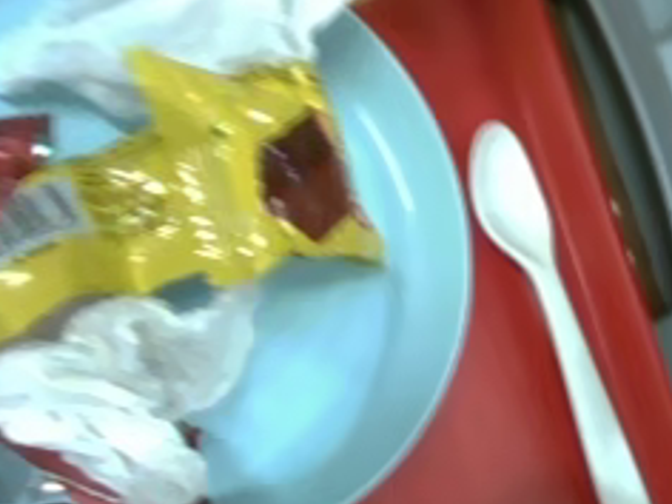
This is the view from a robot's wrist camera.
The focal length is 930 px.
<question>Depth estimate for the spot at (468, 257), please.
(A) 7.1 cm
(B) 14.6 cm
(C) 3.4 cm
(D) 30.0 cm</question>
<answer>(D)</answer>
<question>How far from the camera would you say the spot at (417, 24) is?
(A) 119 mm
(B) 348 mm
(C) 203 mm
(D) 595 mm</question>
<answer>(B)</answer>
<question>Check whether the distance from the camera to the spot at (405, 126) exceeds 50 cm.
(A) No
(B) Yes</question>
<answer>(A)</answer>
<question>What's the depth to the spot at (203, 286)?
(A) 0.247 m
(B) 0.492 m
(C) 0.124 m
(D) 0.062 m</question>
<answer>(A)</answer>
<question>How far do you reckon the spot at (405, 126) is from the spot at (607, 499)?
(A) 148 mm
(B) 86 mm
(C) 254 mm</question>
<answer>(A)</answer>
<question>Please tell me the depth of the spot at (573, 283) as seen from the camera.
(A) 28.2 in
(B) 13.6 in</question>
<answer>(B)</answer>
